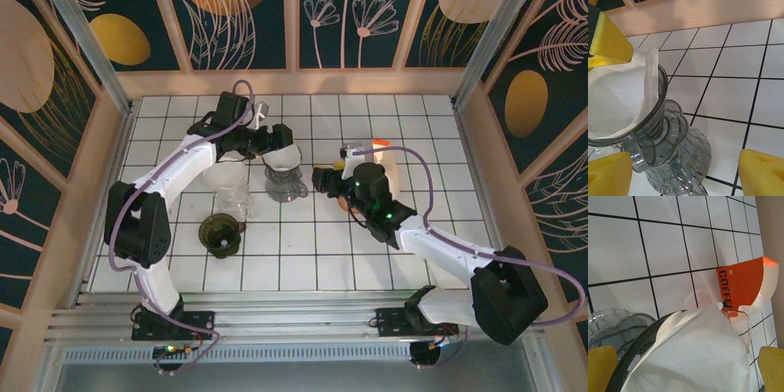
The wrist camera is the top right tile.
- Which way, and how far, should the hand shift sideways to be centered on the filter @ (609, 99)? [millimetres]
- 81 mm to the left
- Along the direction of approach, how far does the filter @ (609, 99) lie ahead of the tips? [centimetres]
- 11.4 cm
